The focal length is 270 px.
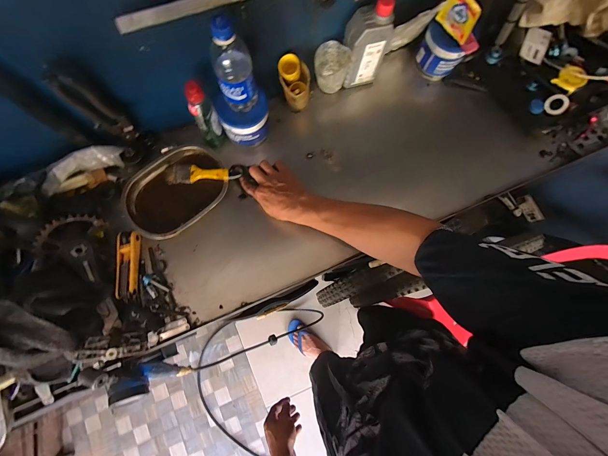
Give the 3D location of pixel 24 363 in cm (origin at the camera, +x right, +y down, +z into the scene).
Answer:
(-45.1, 21.9, 44.0)

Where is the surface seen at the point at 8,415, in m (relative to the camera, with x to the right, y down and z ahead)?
(-0.479, 0.304, 0.443)

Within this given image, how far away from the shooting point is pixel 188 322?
1.767 feet

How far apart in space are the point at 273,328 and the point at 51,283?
38.33 inches

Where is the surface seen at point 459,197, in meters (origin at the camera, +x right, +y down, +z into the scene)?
(0.351, -0.068, 0.617)

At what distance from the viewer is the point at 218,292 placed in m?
0.558

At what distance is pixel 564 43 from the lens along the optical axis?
1.964ft

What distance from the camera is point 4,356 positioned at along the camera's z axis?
1.373 ft

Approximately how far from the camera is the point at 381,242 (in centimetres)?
38.3

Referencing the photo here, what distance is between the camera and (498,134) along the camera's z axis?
60.1 centimetres

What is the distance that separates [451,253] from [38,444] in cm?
173.8

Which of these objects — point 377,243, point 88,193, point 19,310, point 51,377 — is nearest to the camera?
point 377,243

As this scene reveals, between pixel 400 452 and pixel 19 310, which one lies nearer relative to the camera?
pixel 400 452

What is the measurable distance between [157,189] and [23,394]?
18.05 inches

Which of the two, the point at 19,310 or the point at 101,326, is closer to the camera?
the point at 19,310

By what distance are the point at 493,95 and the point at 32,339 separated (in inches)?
40.70

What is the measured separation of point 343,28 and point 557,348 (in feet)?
1.965

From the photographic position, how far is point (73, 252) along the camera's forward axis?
1.676 feet

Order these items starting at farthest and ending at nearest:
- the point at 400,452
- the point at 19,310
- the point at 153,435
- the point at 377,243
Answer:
the point at 153,435
the point at 19,310
the point at 377,243
the point at 400,452

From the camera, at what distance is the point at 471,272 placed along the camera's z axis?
267 mm

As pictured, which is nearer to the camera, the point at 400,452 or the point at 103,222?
the point at 400,452

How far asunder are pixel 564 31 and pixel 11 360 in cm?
123.7

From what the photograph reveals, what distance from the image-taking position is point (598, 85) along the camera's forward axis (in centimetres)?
58.6
